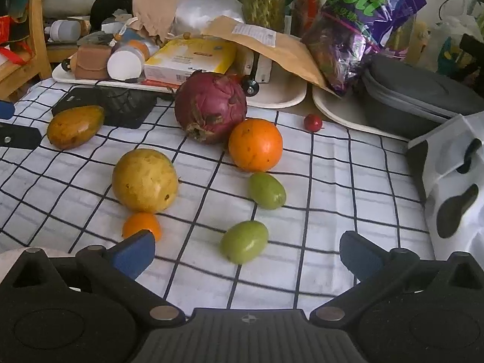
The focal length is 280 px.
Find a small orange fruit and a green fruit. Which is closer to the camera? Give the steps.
Small orange fruit: at (255, 142), depth ≈ 25.4 cm
Green fruit: at (244, 241), depth ≈ 20.1 cm
Depths: 20.1 < 25.4
Closer to the camera: green fruit
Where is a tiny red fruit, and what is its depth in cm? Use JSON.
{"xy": [313, 124], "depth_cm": 33.0}
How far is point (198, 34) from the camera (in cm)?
42.2
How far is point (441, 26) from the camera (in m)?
0.396
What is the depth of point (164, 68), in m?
0.369
